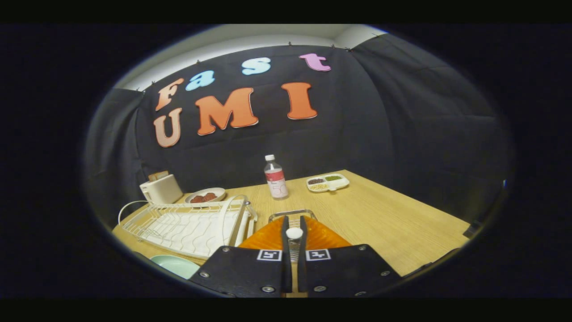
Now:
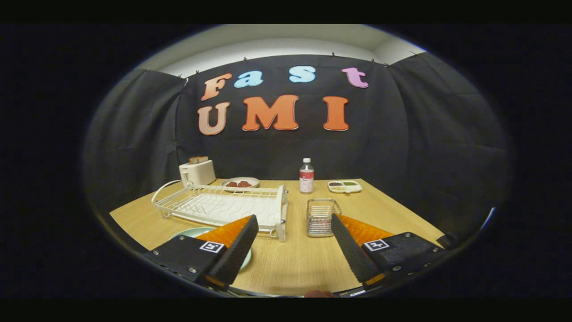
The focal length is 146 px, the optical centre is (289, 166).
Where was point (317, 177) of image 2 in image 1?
[290, 176]
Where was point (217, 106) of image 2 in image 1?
[170, 114]
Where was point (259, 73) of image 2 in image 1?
[211, 72]
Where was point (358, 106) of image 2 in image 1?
[323, 90]
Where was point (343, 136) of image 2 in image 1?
[313, 124]
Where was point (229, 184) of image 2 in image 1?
[194, 199]
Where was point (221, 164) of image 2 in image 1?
[186, 176]
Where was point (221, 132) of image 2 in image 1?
[178, 141]
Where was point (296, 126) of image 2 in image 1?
[255, 120]
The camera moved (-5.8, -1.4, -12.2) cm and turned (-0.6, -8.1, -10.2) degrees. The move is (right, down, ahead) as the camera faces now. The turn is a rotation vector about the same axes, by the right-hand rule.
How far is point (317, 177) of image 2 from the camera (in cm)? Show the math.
In image 1: (290, 176)
Lens distortion: small
Without the rotation = (290, 176) rotated by (0.6, 8.1, 10.2) degrees = (309, 176)
Parallax in x = 309 − 317 = -8 px, too small to triangulate
Depth by eye ≈ 84.3 cm
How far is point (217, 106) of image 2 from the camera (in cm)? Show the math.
In image 1: (170, 114)
Lens distortion: too large to triangulate
Depth by eye ≈ 80.6 cm
